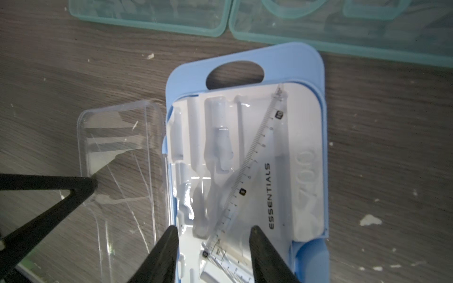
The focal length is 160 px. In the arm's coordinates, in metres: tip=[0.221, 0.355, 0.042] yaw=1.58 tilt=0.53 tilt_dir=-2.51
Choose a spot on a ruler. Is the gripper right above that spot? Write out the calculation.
Ruler: pixel (213, 252)
Spot straight below the gripper: (225, 224)
Offset right in the picture ≈ -0.009 m
Offset up in the picture ≈ -0.020 m
Picture right, in the arm's axes = (cos(yaw), sin(yaw)) = (cos(1.58), sin(1.58)) = (-0.009, 1.000)
Picture up, in the arm's axes = (-sin(yaw), cos(yaw)) = (-1.000, -0.009)
Move = offset right · picture right + offset up · picture up = -0.009 · (-0.009, 1.000) + (-0.020) · (-1.000, -0.009) = (0.020, -0.009) m
New position = tip + move = (0.221, 0.355) + (0.020, -0.009) = (0.241, 0.346) m
Distance to move = √(0.020² + (-0.009)²) = 0.022 m
Lined up (within 0.02 m)? 0.022 ≥ 0.02, so no
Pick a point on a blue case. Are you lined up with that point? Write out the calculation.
Blue case: pixel (290, 62)
Spot straight below the gripper: (225, 224)
Offset right in the picture ≈ 0.037 m
Offset up in the picture ≈ 0.094 m
Picture right, in the arm's axes = (cos(yaw), sin(yaw)) = (cos(1.58), sin(1.58)) = (-0.009, 1.000)
Picture up, in the arm's axes = (-sin(yaw), cos(yaw)) = (-1.000, -0.009)
Move = offset right · picture right + offset up · picture up = 0.037 · (-0.009, 1.000) + 0.094 · (-1.000, -0.009) = (-0.094, 0.036) m
New position = tip + move = (0.221, 0.355) + (-0.094, 0.036) = (0.127, 0.391) m
Distance to move = √((-0.094)² + 0.036²) = 0.101 m
Lined up (within 0.02 m)? 0.101 ≥ 0.02, so no
